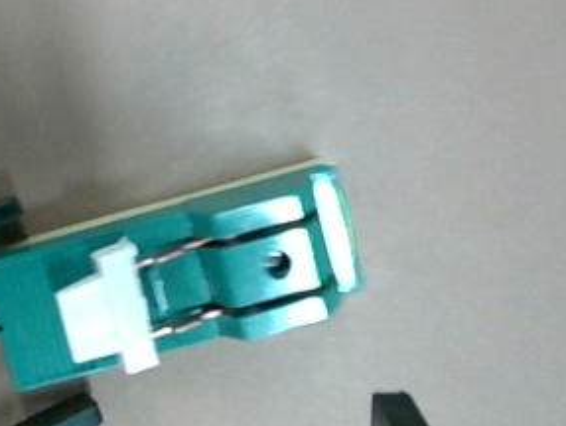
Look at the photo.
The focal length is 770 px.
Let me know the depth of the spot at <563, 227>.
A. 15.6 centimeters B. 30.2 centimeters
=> B
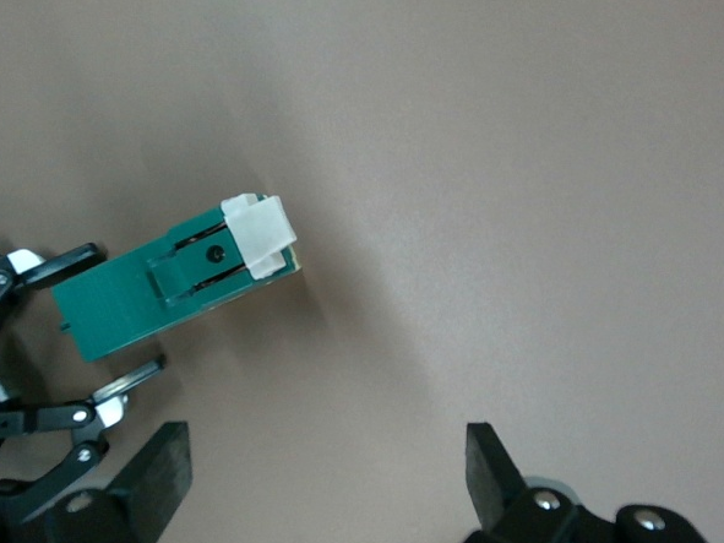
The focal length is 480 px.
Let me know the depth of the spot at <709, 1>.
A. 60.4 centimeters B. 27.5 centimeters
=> B
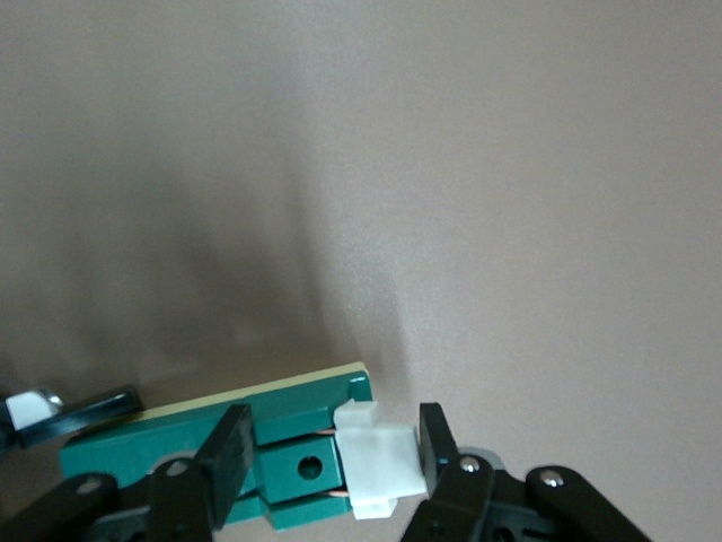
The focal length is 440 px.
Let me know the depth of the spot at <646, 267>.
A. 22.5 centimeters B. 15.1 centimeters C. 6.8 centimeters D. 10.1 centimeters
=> A
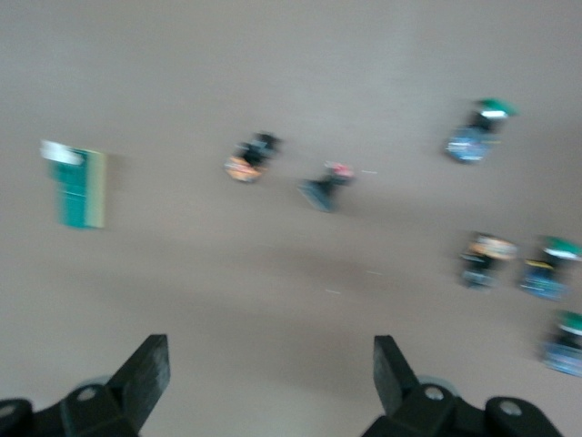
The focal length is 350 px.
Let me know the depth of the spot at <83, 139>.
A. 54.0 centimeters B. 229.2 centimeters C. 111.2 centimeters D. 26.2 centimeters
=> A
